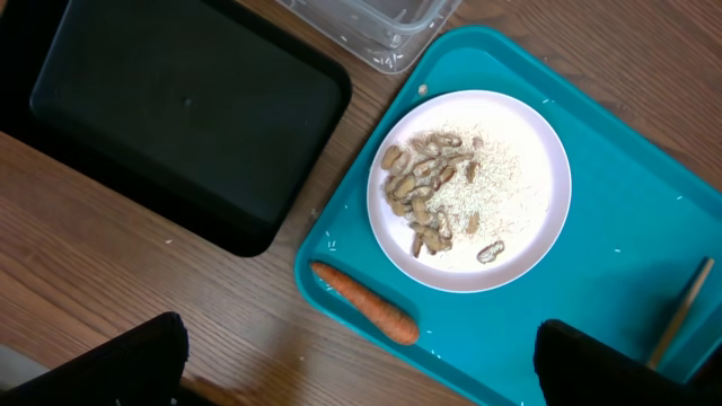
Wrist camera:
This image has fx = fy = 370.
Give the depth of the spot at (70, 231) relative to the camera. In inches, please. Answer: The depth is 14.0 inches.
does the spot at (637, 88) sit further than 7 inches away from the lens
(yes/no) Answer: Yes.
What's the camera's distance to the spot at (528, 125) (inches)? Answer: Approximately 13.1 inches.
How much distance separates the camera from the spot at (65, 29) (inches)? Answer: Close to 12.7 inches.
